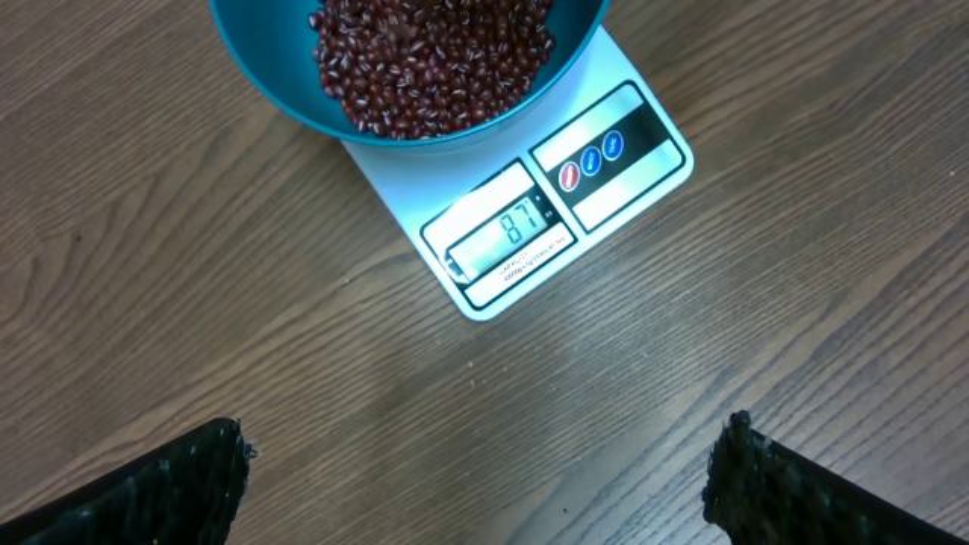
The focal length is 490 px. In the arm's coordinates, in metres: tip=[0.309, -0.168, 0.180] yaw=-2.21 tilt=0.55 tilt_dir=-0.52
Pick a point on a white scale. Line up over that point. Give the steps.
White scale: pixel (636, 91)
Where the gripper would land: (508, 361)
Offset right in the picture ≈ 0.069 m
Offset up in the picture ≈ 0.146 m
Picture right, in the arm's axes = (cos(yaw), sin(yaw)) = (cos(-2.21), sin(-2.21)) = (-0.597, -0.803)
Picture up, in the arm's axes = (-sin(yaw), cos(yaw)) = (0.803, -0.597)
Move = offset right × picture right + offset up × picture up = 0.069 × (-0.597, -0.803) + 0.146 × (0.803, -0.597) = (0.076, -0.143) m
Goal = tip + move = (0.309, -0.168) + (0.076, -0.143) = (0.385, -0.311) m
Distance to move = √(0.076² + (-0.143)²) = 0.162 m
Lined up to begin with (within 0.02 m)? 0.162 ≥ 0.02, so no
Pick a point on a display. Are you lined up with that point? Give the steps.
Display: pixel (514, 227)
Where the gripper would land: (508, 361)
Offset right in the picture ≈ 0.004 m
Offset up in the picture ≈ 0.074 m
Picture right, in the arm's axes = (cos(yaw), sin(yaw)) = (cos(-2.21), sin(-2.21)) = (-0.597, -0.803)
Picture up, in the arm's axes = (-sin(yaw), cos(yaw)) = (0.803, -0.597)
Move = offset right × picture right + offset up × picture up = 0.004 × (-0.597, -0.803) + 0.074 × (0.803, -0.597) = (0.057, -0.047) m
Goal = tip + move = (0.309, -0.168) + (0.057, -0.047) = (0.366, -0.215) m
Distance to move = √(0.057² + (-0.047)²) = 0.074 m
Lined up (within 0.02 m)? 0.074 ≥ 0.02, so no
